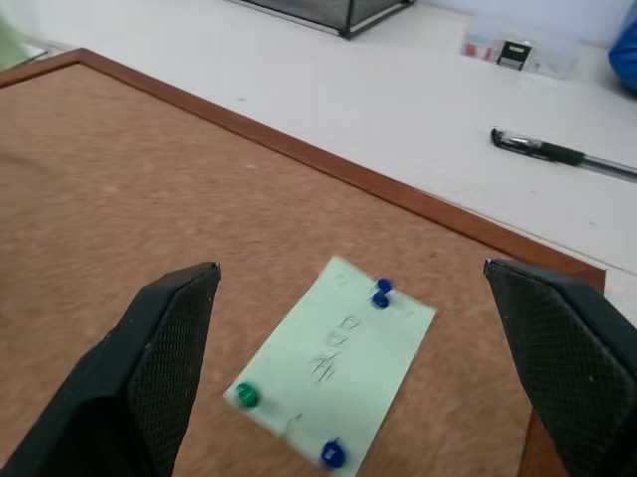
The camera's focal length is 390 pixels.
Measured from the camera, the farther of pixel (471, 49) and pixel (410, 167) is pixel (471, 49).
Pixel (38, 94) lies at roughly 10.2 inches from the camera.
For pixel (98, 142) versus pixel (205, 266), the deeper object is pixel (98, 142).
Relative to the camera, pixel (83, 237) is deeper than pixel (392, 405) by 1.5 inches.
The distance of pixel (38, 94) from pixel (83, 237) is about 5.9 inches.
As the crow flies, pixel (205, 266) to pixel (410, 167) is 7.6 inches.
